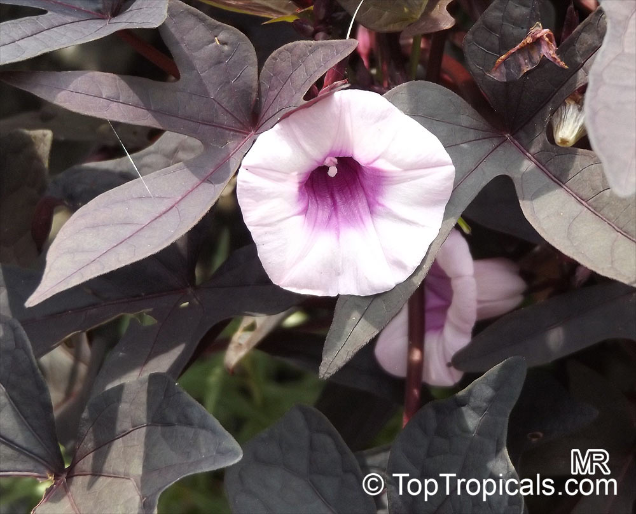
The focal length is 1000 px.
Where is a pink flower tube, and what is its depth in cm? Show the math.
Location: (343, 194)
Edges: (257, 244), (441, 143)
Span in pixels = √((441 - 257)² + (244 - 143)²) = 210 px
True span ≈ 5.1 cm
Distance = focal length × true span / span in pixels = 1000 × 5.1 / 210 = 24.3 cm
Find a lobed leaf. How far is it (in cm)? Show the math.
Location: (193, 319)
Edges: (93, 385), (265, 275)
Span in pixels = √((265 - 93)² + (385 - 275)²) = 204 px
True span ≈ 5.8 cm
Distance = focal length × true span / span in pixels = 1000 × 5.8 / 204 = 28.4 cm
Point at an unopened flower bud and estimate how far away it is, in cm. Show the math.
Location: (569, 121)
Edges: (563, 145), (576, 91)
Span in pixels = √((576 - 563)² + (145 - 91)²) = 56 px
True span ≈ 1.4 cm
Distance = focal length × true span / span in pixels = 1000 × 1.4 / 56 = 25.0 cm
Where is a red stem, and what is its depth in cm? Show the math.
Location: (414, 353)
Edges: (403, 425), (422, 283)
Span in pixels = √((422 - 403)² + (425 - 283)²) = 143 px
True span ≈ 4.1 cm
Distance = focal length × true span / span in pixels = 1000 × 4.1 / 143 = 28.7 cm
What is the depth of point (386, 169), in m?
0.244
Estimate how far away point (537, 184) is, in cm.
24.8
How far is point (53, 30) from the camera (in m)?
0.249
